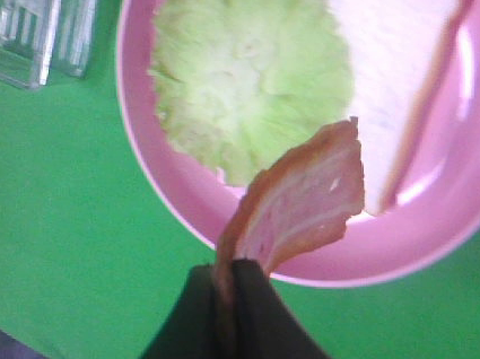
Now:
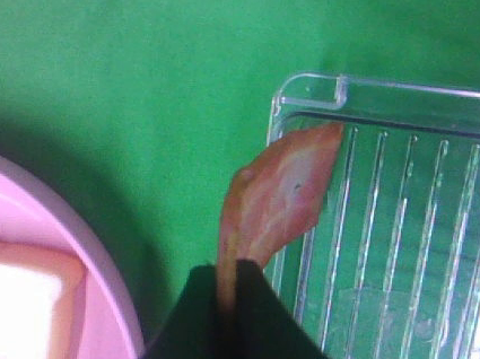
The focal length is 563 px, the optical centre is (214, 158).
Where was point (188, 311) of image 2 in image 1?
on the gripper
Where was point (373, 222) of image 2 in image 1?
out of view
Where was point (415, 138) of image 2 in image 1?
out of view
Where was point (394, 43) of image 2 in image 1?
out of view
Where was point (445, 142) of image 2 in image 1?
out of view
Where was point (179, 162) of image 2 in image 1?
out of view
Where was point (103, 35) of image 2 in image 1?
out of view
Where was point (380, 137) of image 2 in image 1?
out of view
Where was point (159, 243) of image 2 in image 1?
out of view
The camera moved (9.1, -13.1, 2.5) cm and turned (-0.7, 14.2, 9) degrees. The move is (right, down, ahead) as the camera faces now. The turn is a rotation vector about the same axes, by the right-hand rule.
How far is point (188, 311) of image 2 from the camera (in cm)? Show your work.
Same point in image 1: it moves with the camera, so can't triangulate
Depth ≈ 9.6 cm
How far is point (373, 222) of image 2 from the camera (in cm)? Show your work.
Same point in image 1: out of view, so can't triangulate
Depth ≈ 22.7 cm
